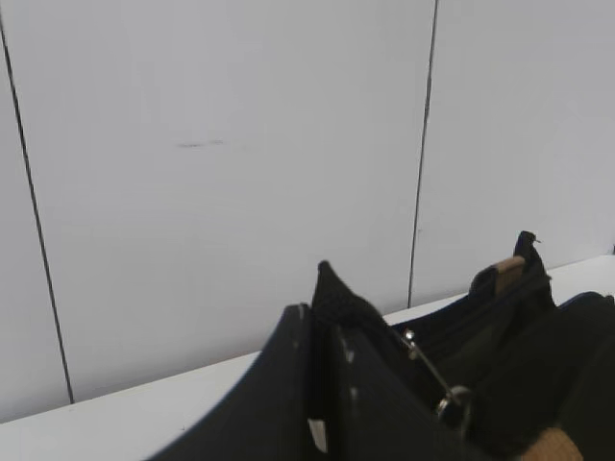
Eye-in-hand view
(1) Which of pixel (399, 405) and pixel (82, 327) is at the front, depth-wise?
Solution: pixel (399, 405)
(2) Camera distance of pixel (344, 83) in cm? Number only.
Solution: 47.1
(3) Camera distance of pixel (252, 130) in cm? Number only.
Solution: 44.9
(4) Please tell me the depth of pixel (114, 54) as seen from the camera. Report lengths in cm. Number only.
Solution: 37.9
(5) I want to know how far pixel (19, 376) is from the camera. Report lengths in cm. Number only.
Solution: 43.4
